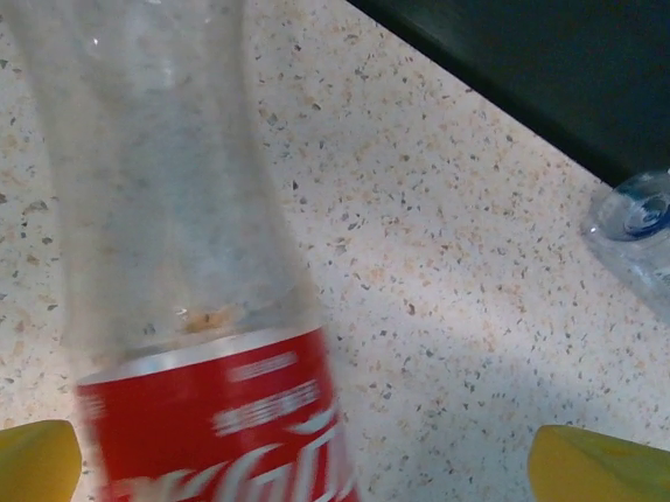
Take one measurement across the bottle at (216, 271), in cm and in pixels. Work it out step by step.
Real span ≈ 7.6 cm
Endpoints: (67, 304), (297, 254)
Apparent span = √((297 − 67)² + (304 − 254)²) = 235 px
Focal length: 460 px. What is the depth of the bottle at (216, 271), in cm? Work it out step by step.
Distance from the camera = focal length × real span ÷ apparent span = 460 × 7.6 ÷ 235 = 14.9 cm
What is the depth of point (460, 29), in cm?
18.3
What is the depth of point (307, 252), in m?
0.164
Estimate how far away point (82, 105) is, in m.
0.144
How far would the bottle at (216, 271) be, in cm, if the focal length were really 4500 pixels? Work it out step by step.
Distance from the camera = focal length × real span ÷ apparent span = 4500 × 7.6 ÷ 235 = 145.5 cm
